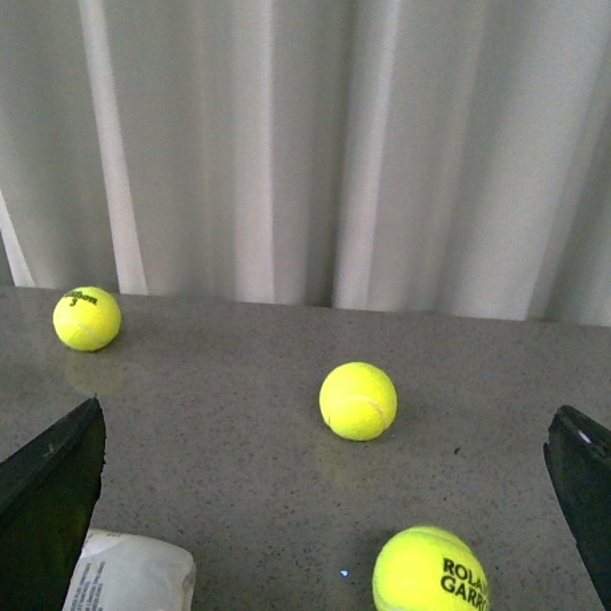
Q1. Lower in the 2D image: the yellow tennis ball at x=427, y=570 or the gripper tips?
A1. the yellow tennis ball at x=427, y=570

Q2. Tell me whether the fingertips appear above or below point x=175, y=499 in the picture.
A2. above

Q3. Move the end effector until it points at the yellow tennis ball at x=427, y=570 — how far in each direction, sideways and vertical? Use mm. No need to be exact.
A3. right: 79 mm, then down: 213 mm

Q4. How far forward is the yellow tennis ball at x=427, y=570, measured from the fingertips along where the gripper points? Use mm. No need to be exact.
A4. 105 mm

